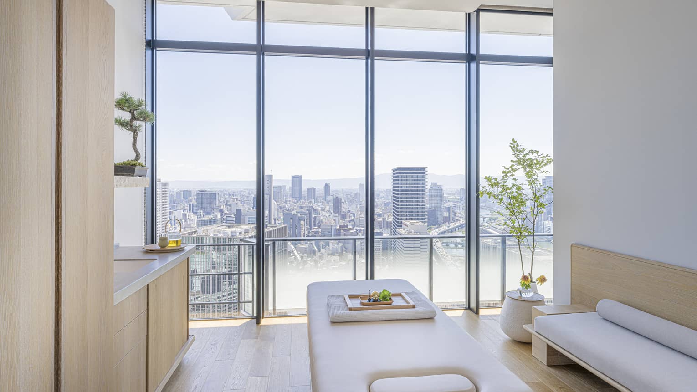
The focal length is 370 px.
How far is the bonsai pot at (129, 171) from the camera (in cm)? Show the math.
Opposite edges: (114, 170), (147, 172)
Real span ≈ 21.7 cm
Span in pixels = √((147 − 114)² + (172 − 170)²) = 33 px
Depth = focal length × real span / span in pixels = 370 × 21.7 / 33 = 243.3 cm
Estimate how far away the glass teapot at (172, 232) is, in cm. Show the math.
Opposite edges: (173, 217), (173, 247)
Real span ≈ 29.1 cm
Span in pixels = 247 − 217 = 30 px
Depth = focal length × real span / span in pixels = 370 × 29.1 / 30 = 358.9 cm
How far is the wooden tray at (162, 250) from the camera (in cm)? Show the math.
Opposite edges: (142, 248), (184, 248)
Real span ≈ 29.1 cm
Span in pixels = 184 − 142 = 42 px
Depth = focal length × real span / span in pixels = 370 × 29.1 / 42 = 256.4 cm
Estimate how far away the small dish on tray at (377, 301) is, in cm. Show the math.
Opposite edges: (360, 301), (393, 301)
Real span ≈ 21.0 cm
Span in pixels = 393 − 360 = 33 px
Depth = focal length × real span / span in pixels = 370 × 21.0 / 33 = 235.5 cm
